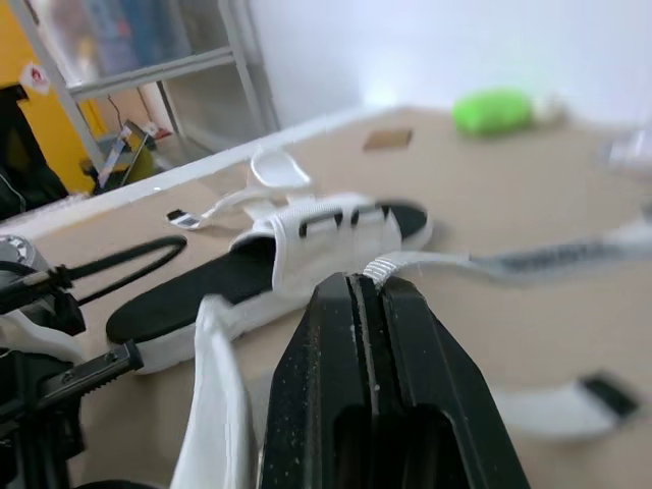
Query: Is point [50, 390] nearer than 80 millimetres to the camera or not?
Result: no
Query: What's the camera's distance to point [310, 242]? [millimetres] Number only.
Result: 270
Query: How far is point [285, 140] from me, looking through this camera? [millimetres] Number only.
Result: 783
